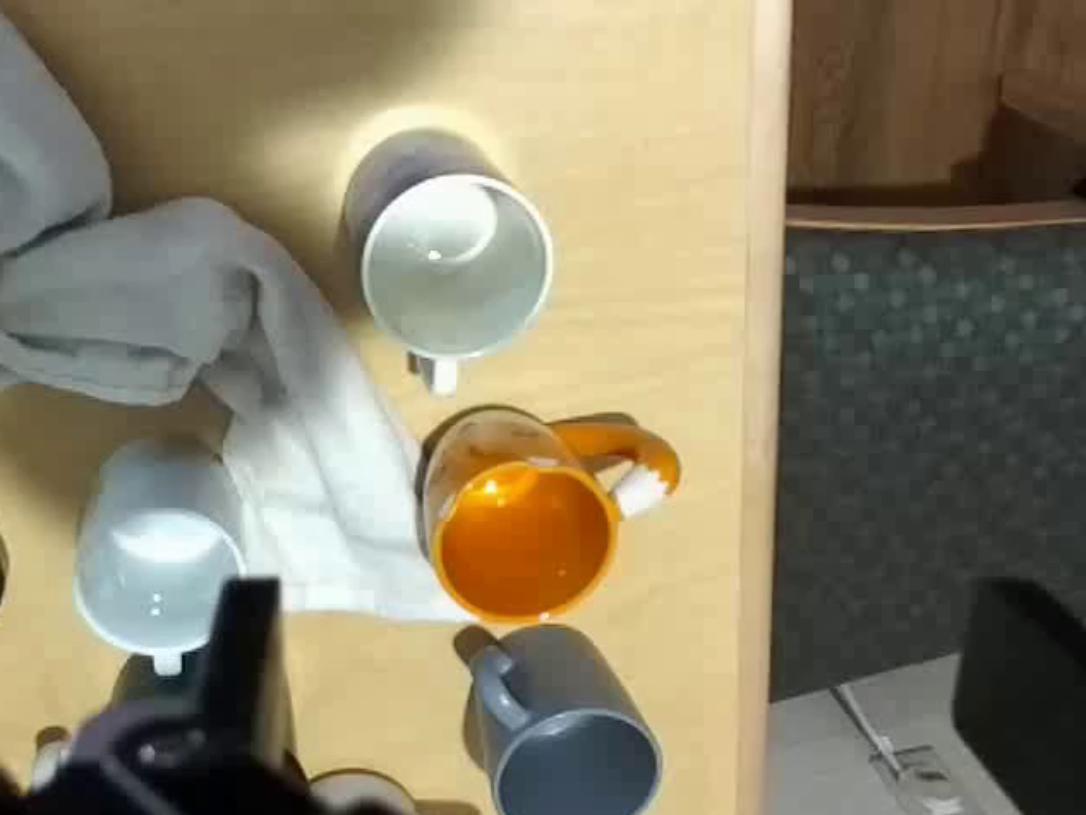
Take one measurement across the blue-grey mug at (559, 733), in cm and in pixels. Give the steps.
Physical size ≈ 8.7 cm
Opposite edges: (482, 768), (633, 700)
Size in pixels = √((633 − 482)² + (768 − 700)²) = 166 px
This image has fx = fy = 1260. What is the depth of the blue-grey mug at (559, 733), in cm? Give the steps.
Distance = focal length × physical size ÷ size in pixels = 1260 × 8.7 ÷ 166 = 66.0 cm
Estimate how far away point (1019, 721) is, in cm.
14.5
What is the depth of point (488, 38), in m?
0.561
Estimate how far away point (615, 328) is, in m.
0.637
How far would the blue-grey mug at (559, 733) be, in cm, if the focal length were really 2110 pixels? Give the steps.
Distance = focal length × physical size ÷ size in pixels = 2110 × 8.7 ÷ 166 = 110.6 cm
